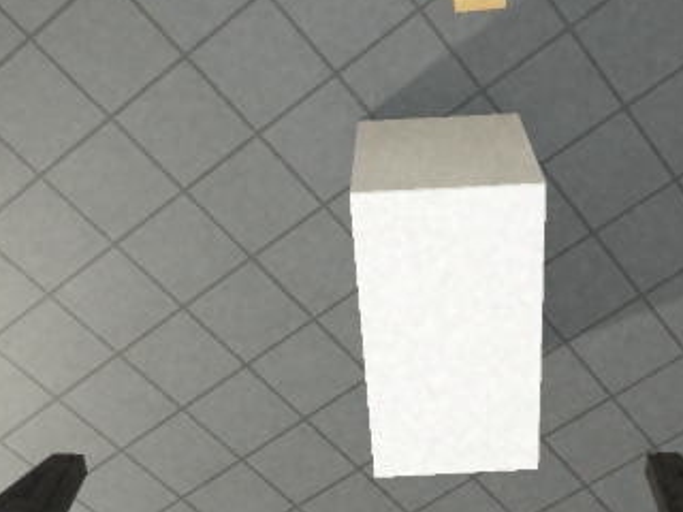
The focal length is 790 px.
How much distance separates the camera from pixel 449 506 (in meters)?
0.557

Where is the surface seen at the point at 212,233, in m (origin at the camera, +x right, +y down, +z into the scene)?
(-0.072, -0.014, 0.457)

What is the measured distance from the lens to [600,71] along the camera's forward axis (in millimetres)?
394

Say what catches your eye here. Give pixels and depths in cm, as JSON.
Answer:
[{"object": "box", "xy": [449, 291], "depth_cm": 36.4}]

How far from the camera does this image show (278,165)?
433mm

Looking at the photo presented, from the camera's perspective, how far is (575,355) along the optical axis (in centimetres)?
48.7

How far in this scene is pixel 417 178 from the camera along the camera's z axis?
349 mm

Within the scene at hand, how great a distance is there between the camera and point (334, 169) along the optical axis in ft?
1.418

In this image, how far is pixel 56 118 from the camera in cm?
42.7

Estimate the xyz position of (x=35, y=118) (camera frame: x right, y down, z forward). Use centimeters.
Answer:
(-16.0, -7.3, 42.8)

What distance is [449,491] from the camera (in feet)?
1.803
